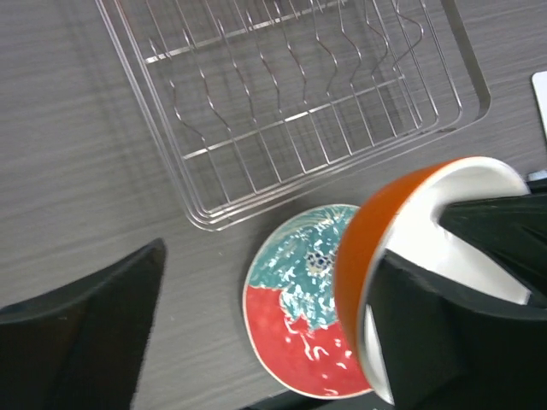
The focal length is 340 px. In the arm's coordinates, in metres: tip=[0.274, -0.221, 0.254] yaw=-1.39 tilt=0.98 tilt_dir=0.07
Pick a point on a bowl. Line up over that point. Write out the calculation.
Bowl: at (385, 248)
Spot straight below the gripper: (234, 242)
Gap right in the image ≈ 0.040 m
Gap up in the image ≈ 0.001 m
Image right, in the arm's axes = (cos(yaw), sin(yaw)) = (cos(-1.39), sin(-1.39)) = (0.180, -0.984)
Image up, in the arm's axes = (-sin(yaw), cos(yaw)) = (0.984, 0.180)
Move = gap right · image right + gap up · image up = 0.040 · (0.180, -0.984) + 0.001 · (0.984, 0.180) = (0.008, -0.039) m
Target = tip + move = (0.274, -0.221) + (0.008, -0.039) = (0.282, -0.260) m
Length of the move = √(0.008² + (-0.039)²) = 0.040 m
Already lined up (within 0.02 m)? 0.040 ≥ 0.02, so no
